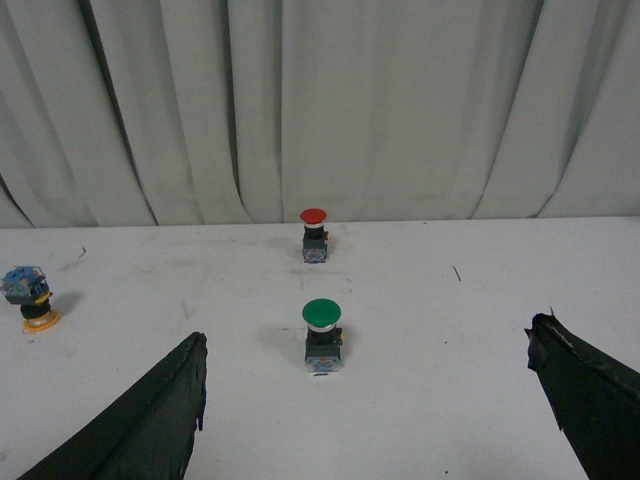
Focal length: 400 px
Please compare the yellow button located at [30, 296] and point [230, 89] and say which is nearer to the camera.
The yellow button located at [30, 296].
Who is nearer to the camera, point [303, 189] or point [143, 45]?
Point [143, 45].
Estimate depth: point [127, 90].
567 millimetres.
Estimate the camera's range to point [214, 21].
521 millimetres.
